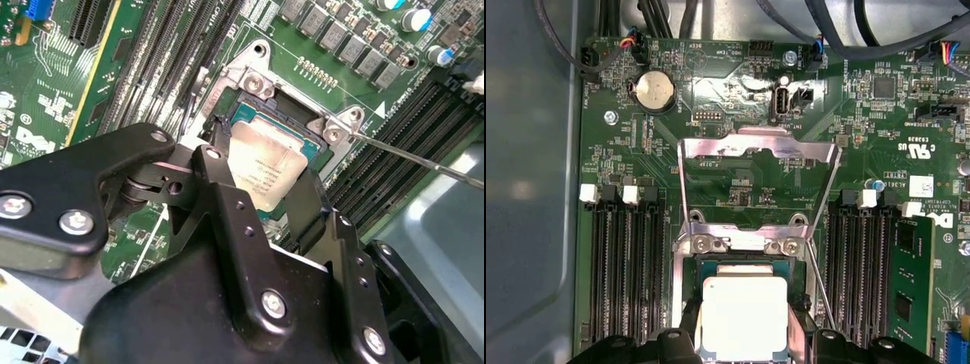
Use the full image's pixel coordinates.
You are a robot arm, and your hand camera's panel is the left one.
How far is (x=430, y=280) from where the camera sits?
0.144 metres

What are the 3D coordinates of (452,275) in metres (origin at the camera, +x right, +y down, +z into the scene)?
(0.098, 0.044, 0.137)

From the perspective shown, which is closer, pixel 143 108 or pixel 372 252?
pixel 372 252

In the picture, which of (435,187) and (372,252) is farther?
(435,187)

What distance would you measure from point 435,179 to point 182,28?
0.154 metres

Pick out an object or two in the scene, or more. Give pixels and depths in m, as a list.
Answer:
- open motherboard socket (261, 113): 0.142 m
- cpu (268, 169): 0.153 m

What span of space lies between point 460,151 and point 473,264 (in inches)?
2.34

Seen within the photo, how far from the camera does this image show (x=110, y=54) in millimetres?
111

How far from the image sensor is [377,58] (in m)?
0.129

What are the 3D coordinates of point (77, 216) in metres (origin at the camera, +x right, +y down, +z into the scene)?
(-0.035, 0.008, 0.064)

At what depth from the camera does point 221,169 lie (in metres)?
0.105

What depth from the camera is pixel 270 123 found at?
143 mm

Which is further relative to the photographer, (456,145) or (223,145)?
(456,145)

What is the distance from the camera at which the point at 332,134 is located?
14.6 cm

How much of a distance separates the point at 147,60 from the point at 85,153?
0.221ft

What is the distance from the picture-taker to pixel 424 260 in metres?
0.152

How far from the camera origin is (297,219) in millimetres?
141

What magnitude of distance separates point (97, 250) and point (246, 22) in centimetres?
10.9
